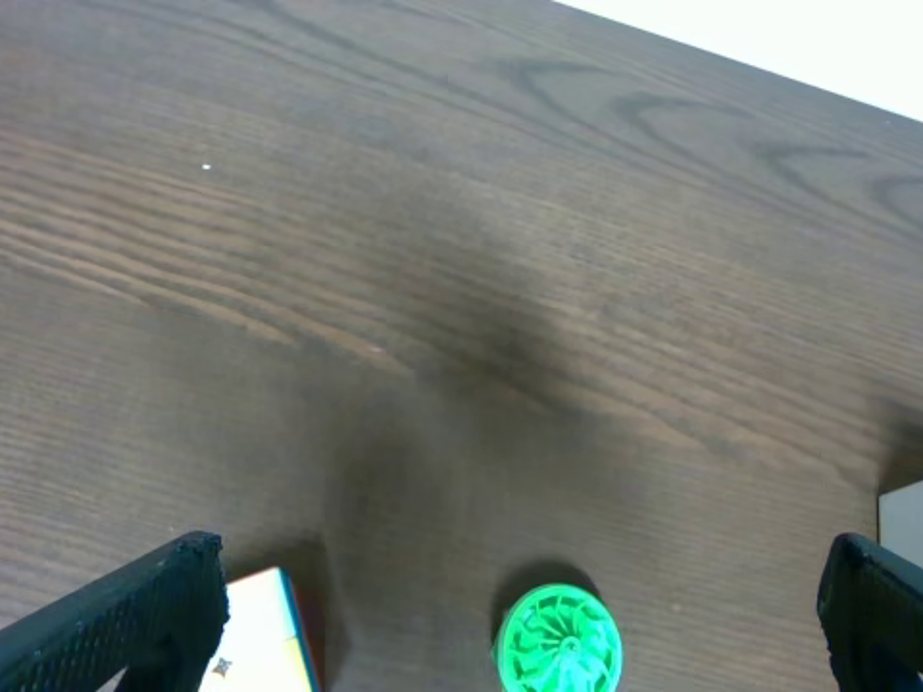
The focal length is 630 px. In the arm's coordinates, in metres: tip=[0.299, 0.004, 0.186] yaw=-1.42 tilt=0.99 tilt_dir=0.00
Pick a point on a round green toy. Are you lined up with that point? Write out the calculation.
Round green toy: pixel (558, 637)
Going straight down, the gripper lands at: (406, 649)
Gap right in the picture ~ 0.059 m
Gap up in the picture ~ 0.005 m
Picture right, in the arm's axes = (cos(yaw), sin(yaw)) = (cos(-1.42), sin(-1.42)) = (0.150, -0.989)
Picture up, in the arm's axes = (-sin(yaw), cos(yaw)) = (0.989, 0.150)
Move = gap right * picture right + gap up * picture up = 0.059 * (0.150, -0.989) + 0.005 * (0.989, 0.150) = (0.014, -0.058) m
Target = tip + move = (0.299, 0.004) + (0.014, -0.058) = (0.313, -0.054) m
Length of the move = sqrt(0.014**2 + (-0.058)**2) = 0.060 m
Lined up (within 0.02 m)? 0.060 >= 0.02, so no
